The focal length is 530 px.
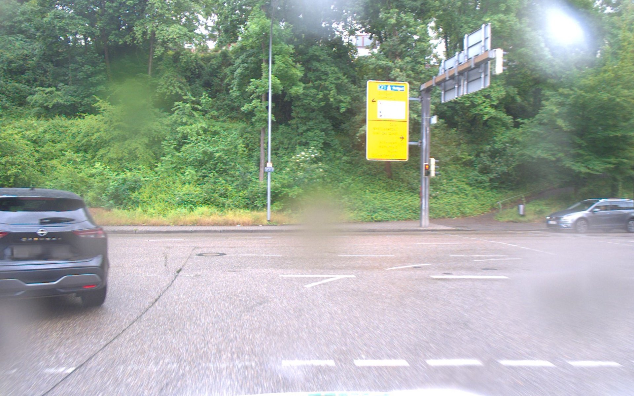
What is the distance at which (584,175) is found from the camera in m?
27.9

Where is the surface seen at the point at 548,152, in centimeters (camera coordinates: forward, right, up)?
(2878, 1221, 216)

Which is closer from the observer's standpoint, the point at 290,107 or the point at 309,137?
the point at 309,137

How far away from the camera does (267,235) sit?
2055cm

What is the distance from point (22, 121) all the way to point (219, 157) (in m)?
12.5

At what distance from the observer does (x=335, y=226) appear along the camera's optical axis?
979 inches

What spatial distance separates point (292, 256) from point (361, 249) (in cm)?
268

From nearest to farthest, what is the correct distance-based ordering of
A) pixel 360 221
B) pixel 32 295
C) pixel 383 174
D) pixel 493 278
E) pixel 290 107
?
pixel 32 295 → pixel 493 278 → pixel 360 221 → pixel 383 174 → pixel 290 107

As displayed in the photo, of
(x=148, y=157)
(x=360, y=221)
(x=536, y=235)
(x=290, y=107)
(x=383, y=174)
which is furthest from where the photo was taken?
(x=290, y=107)

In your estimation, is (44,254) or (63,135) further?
(63,135)

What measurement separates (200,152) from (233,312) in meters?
22.8

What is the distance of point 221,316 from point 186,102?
32.1 metres

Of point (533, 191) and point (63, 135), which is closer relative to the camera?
point (63, 135)

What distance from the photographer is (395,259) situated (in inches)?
519

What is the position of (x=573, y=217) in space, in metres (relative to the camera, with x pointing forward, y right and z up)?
(23.34, 10.98, -0.94)

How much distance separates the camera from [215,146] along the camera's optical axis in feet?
96.7

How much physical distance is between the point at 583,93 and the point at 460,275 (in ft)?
77.4

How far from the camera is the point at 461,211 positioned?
30.4 meters

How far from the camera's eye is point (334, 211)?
27559 mm

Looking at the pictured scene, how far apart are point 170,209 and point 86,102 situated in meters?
13.0

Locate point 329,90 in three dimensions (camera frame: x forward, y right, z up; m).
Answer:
(31.04, 0.43, 5.78)

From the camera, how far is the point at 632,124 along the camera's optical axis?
2757cm

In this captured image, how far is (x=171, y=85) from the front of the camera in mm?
36003
